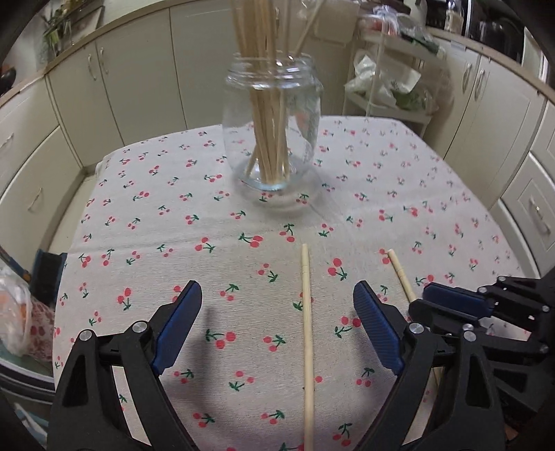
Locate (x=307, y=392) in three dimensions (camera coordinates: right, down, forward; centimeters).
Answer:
(1.8, 9.6, 9.5)

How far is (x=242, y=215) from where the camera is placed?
0.18m

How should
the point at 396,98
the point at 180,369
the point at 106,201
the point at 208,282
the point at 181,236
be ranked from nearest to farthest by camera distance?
the point at 180,369, the point at 208,282, the point at 181,236, the point at 106,201, the point at 396,98

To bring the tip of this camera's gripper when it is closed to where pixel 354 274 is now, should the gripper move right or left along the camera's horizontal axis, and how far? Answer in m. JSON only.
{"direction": "right", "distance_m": 0.058}

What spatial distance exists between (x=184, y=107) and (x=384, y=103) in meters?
0.82

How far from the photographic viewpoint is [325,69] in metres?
0.70

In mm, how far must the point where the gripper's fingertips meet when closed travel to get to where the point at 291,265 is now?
24

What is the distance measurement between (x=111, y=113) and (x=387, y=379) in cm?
122.5

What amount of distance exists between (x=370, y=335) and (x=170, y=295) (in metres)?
0.13

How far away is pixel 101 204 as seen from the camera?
0.593 ft

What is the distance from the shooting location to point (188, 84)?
70.1 centimetres

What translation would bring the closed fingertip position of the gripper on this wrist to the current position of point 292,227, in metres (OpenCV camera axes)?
(0.014, -0.034, 0.043)

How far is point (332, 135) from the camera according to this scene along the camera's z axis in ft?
0.89

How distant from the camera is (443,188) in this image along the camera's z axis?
211 mm

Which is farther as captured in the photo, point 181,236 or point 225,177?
point 225,177

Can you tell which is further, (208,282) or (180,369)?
(208,282)

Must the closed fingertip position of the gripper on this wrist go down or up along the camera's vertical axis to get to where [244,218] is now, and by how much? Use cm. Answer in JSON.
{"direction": "up", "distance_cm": 4.1}

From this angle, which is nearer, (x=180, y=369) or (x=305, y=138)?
(x=180, y=369)

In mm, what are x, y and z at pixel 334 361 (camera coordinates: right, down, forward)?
(36, 82, 108)

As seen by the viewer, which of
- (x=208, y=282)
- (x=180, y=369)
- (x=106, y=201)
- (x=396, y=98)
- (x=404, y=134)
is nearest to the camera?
(x=180, y=369)

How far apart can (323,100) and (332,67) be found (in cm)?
16.7

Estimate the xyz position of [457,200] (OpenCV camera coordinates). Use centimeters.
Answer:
(23.4, -3.3, 19.9)

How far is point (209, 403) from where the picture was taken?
0.288ft

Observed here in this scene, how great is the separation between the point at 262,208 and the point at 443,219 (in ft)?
0.64

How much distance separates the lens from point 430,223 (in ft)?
0.58

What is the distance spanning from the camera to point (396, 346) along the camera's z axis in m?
0.06

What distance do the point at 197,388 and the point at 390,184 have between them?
0.831 feet
